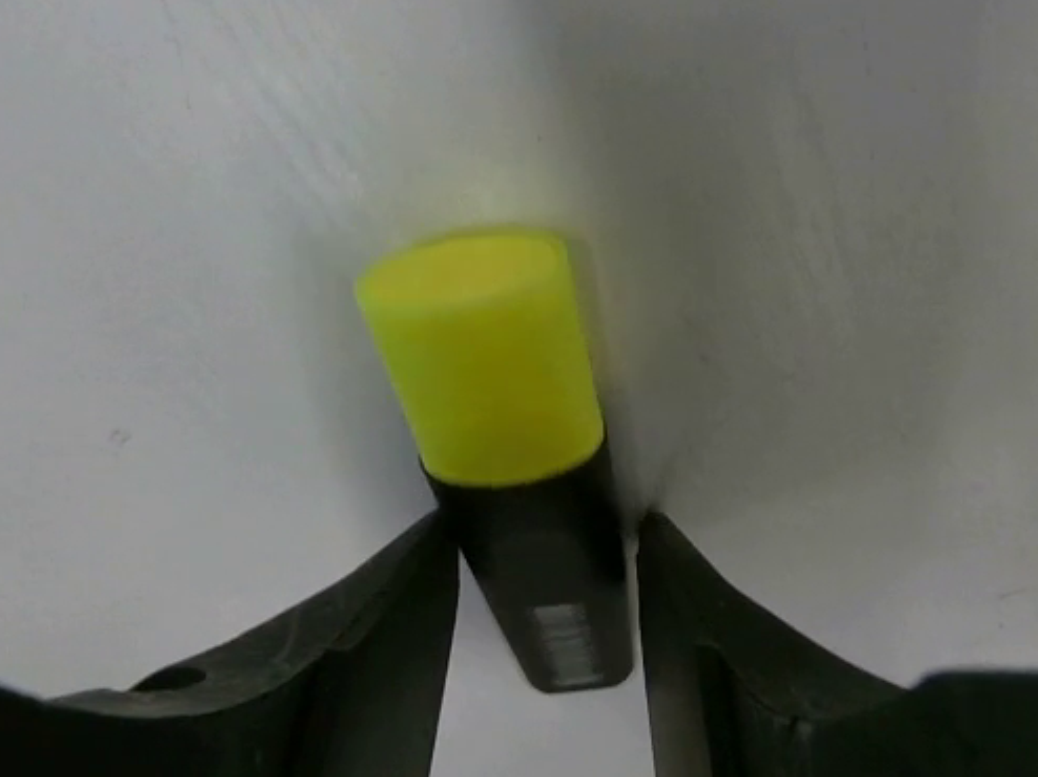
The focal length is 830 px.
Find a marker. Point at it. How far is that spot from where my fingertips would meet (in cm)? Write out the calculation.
Where the fingertips would meet: at (544, 528), depth ≈ 14.9 cm
Marker: at (471, 318), depth ≈ 10.0 cm
Forward = object depth − fingertip depth = 10.0 − 14.9 = -4.9 cm
Right of the fingertips ≈ -0.7 cm
Down from the fingertips ≈ -3.2 cm
Straight-line distance = √(forward² + right² + down²) = √((-4.9)² + (-0.7)² + (-3.2)²) = 5.9 cm
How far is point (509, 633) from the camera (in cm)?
15.3
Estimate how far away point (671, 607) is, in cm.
9.9
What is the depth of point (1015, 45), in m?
0.087
